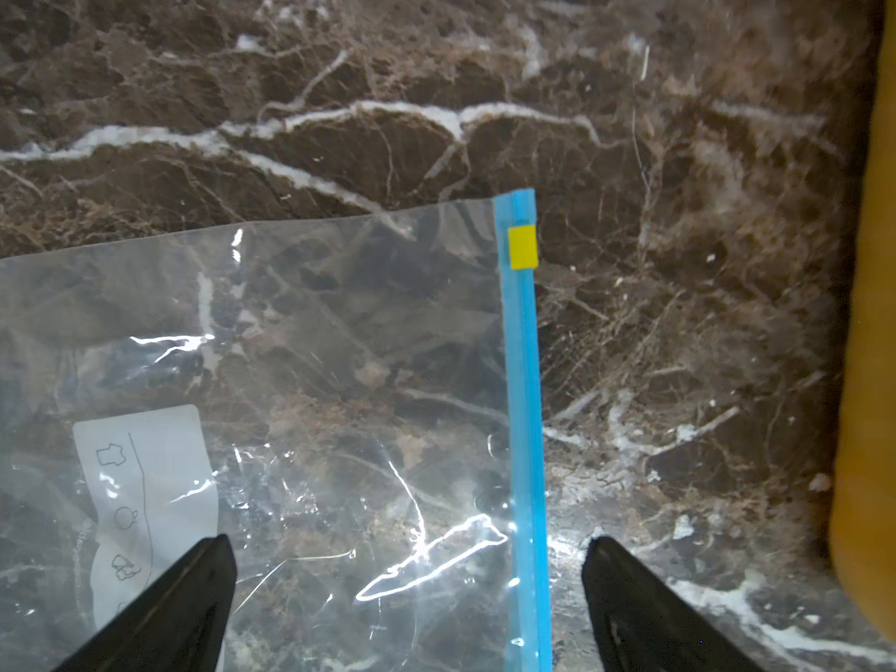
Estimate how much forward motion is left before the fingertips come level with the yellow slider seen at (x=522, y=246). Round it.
It's 3in.
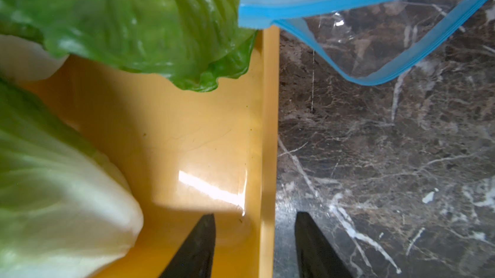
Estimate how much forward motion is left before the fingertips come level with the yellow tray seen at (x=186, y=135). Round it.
It's 4in.
